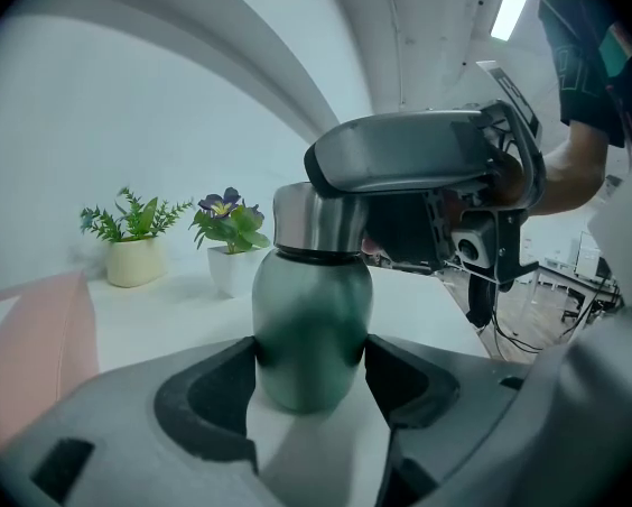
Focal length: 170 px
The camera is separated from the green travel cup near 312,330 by 7 centimetres.
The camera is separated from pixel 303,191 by 6 centimetres.
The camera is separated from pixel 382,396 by 7 centimetres.
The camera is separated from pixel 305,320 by 6 centimetres.
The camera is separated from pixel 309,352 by 7 centimetres.
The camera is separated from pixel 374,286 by 32 centimetres.
